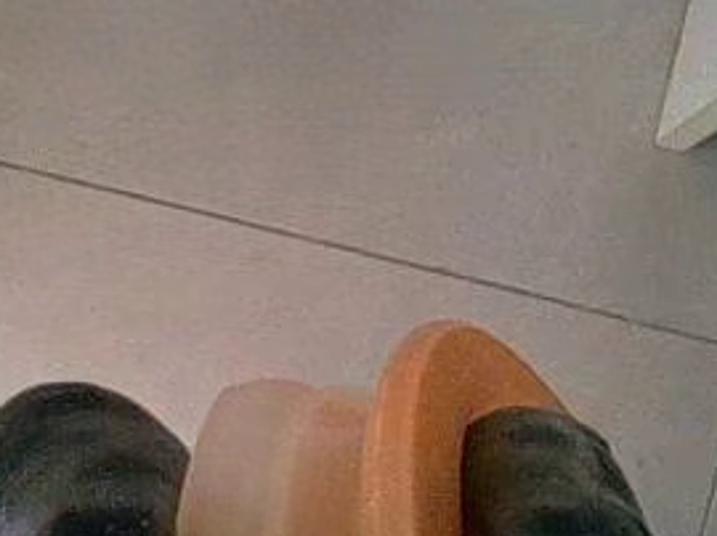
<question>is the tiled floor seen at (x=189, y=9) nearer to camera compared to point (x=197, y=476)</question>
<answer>No</answer>
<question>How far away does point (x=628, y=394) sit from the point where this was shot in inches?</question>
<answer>Roughly 25.1 inches</answer>
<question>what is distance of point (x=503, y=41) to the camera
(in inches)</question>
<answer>Roughly 25.6 inches</answer>
